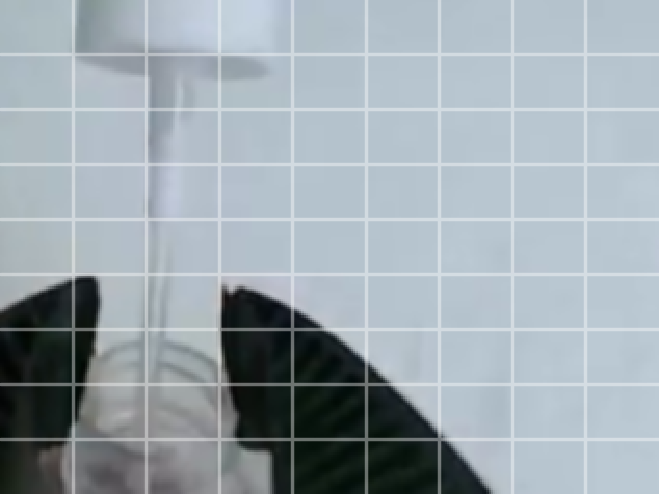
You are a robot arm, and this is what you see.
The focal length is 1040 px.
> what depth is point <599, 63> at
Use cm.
35.1 centimeters
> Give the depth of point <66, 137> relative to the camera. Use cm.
30.3 centimeters
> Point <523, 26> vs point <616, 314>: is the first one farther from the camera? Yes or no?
yes
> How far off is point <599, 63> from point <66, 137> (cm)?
17.4 centimeters
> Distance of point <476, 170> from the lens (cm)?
32.0 centimeters
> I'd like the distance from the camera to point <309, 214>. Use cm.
30.2 centimeters
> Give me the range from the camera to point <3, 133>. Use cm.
30.0 centimeters
